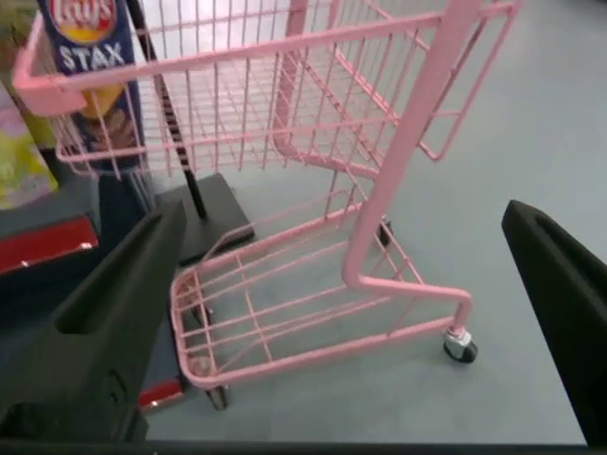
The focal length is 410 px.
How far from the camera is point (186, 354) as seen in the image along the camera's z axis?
84.1 centimetres

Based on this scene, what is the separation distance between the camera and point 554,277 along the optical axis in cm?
9.5

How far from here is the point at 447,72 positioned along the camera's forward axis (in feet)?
1.333

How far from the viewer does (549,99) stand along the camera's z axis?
1.722 metres

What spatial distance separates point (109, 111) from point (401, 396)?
0.813 metres

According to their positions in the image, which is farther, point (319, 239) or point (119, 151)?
point (319, 239)

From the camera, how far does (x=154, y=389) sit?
0.824m

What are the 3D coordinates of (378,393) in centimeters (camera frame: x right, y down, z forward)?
(16.6, 36.8, 92.0)

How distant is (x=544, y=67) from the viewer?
1906 mm

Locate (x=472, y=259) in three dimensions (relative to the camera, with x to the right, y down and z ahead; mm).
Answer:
(476, 91, 1170)

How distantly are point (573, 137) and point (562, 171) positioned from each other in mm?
234

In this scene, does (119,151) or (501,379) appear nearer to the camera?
(119,151)

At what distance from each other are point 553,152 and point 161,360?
1.456 m

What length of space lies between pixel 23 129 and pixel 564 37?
8.119 feet

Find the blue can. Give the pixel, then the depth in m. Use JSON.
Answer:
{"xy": [95, 51], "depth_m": 0.360}

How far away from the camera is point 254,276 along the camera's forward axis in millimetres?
1127

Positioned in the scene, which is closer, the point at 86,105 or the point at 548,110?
the point at 86,105

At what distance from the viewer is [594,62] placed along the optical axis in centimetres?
192.9
